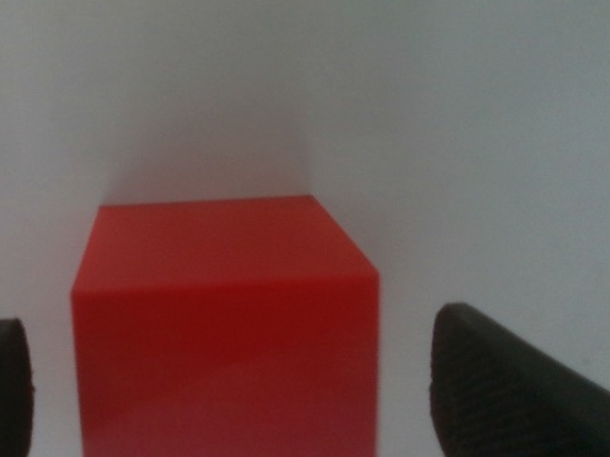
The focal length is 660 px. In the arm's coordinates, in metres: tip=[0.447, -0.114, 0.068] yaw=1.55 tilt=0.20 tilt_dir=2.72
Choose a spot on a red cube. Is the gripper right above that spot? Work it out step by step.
Red cube: pixel (227, 323)
Going straight down, the gripper lands at: (243, 356)
Gap right in the picture ≈ -0.004 m
Gap up in the picture ≈ 0.011 m
Picture right, in the arm's axes = (cos(yaw), sin(yaw)) = (cos(1.55), sin(1.55)) = (0.021, 1.000)
Picture up, in the arm's axes = (-sin(yaw), cos(yaw)) = (-1.000, 0.021)
Move = gap right × picture right + gap up × picture up = -0.004 × (0.021, 1.000) + 0.011 × (-1.000, 0.021) = (-0.011, -0.004) m
Goal = tip + move = (0.447, -0.114) + (-0.011, -0.004) = (0.436, -0.118) m
Distance to move = √((-0.011)² + (-0.004)²) = 0.012 m
Lined up (within 0.02 m)? 0.012 < 0.02, so yes
